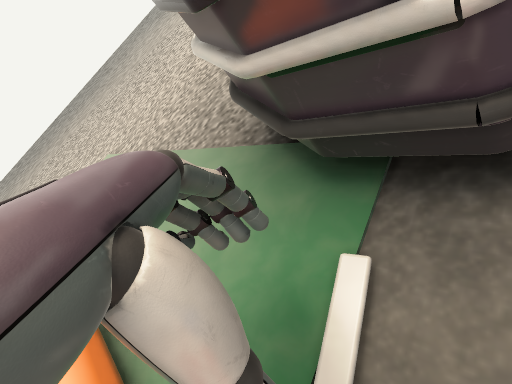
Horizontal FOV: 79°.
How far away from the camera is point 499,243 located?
22.8 centimetres

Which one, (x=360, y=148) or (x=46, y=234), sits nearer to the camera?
(x=46, y=234)

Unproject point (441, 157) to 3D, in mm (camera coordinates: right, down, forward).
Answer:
(175, -32, 295)

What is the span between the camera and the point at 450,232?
0.827 ft

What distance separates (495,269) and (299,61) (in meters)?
0.20

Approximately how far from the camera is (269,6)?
204 mm

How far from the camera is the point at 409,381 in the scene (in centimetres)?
21.3

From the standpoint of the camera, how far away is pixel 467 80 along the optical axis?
188mm

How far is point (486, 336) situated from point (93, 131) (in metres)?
1.33

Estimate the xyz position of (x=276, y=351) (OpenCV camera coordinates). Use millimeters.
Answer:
(18, 140, 275)

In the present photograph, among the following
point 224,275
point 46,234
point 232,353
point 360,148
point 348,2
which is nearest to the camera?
point 46,234

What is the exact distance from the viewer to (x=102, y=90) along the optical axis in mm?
1670

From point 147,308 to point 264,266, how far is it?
0.27m

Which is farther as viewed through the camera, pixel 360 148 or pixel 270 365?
pixel 360 148

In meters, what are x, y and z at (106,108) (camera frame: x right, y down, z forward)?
(-0.638, -0.356, 1.336)

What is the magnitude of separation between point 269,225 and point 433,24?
0.26 m

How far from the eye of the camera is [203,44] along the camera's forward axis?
338 mm

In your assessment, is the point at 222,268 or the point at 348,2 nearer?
the point at 348,2

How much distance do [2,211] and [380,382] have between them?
0.814 feet

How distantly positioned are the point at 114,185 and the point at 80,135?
1.45m

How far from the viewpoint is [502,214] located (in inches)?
9.37

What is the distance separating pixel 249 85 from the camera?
1.097 ft

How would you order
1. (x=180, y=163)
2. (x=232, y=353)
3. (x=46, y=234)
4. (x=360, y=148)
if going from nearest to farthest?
(x=46, y=234) → (x=232, y=353) → (x=180, y=163) → (x=360, y=148)
